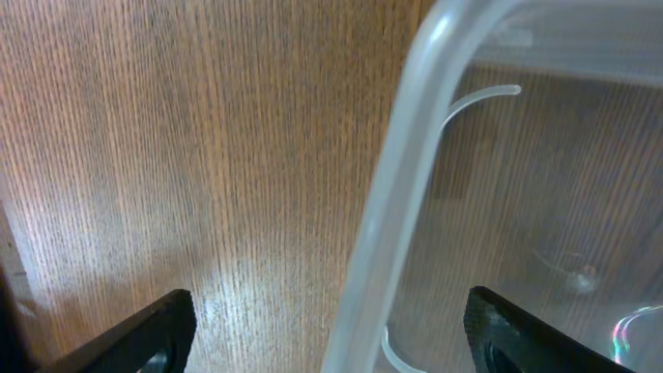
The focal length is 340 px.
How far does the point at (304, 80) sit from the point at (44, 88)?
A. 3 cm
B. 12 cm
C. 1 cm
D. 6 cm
B
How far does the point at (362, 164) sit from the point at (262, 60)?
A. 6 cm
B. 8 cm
A
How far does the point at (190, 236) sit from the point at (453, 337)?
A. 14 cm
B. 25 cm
A
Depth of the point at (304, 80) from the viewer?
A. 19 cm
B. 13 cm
B
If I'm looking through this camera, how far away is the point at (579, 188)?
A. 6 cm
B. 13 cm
B
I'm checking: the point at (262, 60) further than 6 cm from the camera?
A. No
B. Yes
B
